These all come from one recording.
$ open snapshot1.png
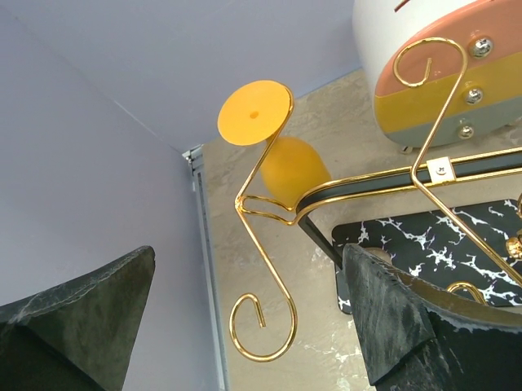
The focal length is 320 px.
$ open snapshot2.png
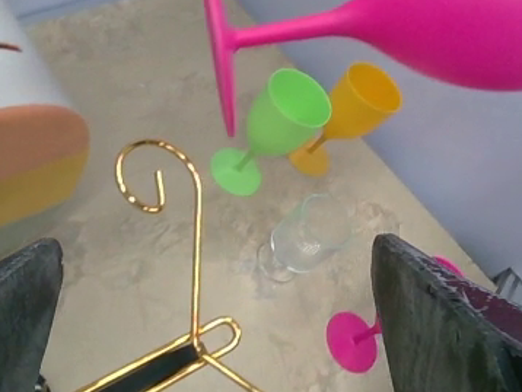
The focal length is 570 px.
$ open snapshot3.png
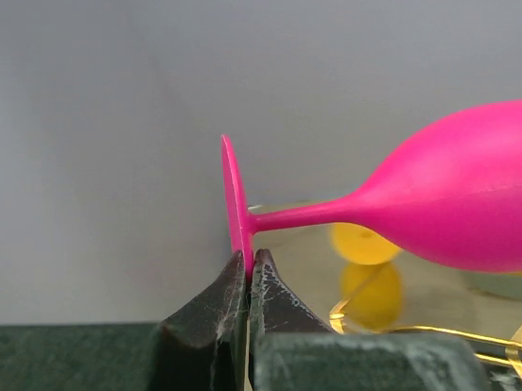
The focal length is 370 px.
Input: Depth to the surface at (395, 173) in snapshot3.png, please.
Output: 0.148 metres
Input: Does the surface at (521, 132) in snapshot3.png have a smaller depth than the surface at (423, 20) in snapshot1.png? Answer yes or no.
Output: yes
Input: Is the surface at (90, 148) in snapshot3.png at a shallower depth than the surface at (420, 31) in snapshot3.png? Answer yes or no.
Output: yes
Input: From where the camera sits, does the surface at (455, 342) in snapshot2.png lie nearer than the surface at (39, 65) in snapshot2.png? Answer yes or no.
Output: yes
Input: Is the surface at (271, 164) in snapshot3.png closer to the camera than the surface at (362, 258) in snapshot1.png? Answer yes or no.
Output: no
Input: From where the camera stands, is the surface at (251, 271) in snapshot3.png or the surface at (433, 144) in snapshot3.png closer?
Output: the surface at (251, 271) in snapshot3.png
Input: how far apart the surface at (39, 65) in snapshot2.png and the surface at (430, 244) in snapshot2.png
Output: 0.660 metres
